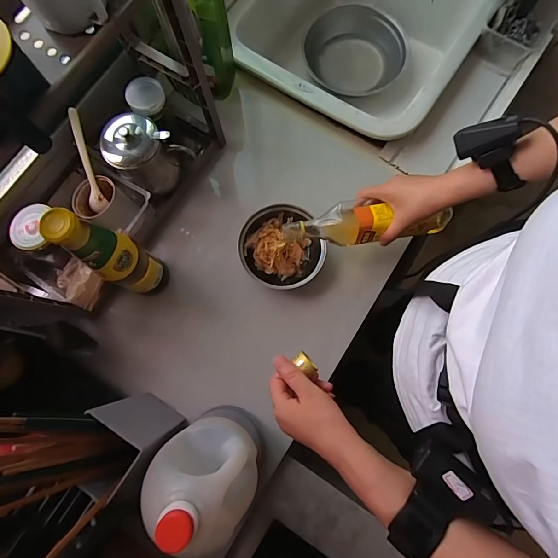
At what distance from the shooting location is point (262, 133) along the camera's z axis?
0.690 metres

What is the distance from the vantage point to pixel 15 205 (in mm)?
543

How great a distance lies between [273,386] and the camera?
0.405 meters

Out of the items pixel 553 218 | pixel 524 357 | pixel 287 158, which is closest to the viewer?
pixel 524 357

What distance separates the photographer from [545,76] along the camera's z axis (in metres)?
0.863

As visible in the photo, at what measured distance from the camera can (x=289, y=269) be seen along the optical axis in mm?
601

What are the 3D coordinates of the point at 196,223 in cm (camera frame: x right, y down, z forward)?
(-15.4, -10.4, 66.4)

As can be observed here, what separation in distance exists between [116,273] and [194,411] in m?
0.268

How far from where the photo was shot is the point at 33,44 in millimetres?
371

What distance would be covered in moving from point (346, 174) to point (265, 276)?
273 millimetres

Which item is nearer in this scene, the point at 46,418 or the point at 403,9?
the point at 46,418

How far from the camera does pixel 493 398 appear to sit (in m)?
0.220

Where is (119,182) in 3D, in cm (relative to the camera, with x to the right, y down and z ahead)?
(-26.5, -16.0, 58.9)

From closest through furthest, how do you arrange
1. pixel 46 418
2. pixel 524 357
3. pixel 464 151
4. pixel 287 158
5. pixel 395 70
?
1. pixel 524 357
2. pixel 46 418
3. pixel 464 151
4. pixel 287 158
5. pixel 395 70

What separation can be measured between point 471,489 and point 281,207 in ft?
1.477

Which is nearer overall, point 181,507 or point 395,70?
point 181,507

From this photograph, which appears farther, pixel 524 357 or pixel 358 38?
pixel 358 38

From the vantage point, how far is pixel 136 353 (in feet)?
1.937

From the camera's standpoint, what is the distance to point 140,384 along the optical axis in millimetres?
578

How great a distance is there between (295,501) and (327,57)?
0.957 meters

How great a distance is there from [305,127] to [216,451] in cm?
58.4

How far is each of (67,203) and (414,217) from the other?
0.569 metres

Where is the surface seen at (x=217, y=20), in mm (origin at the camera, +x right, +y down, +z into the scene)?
(-104, -440, 603)
